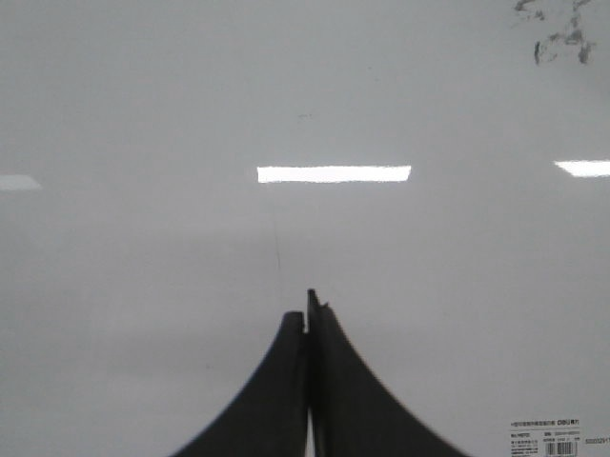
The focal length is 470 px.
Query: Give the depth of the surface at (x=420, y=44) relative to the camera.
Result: 0.315 metres or so.
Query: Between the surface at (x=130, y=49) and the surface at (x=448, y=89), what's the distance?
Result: Around 0.213 metres.
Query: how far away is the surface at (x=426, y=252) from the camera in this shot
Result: Roughly 0.316 metres from the viewpoint.
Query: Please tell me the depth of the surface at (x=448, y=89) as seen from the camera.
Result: Approximately 0.315 metres.
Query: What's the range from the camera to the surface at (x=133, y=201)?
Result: About 0.314 metres from the camera.
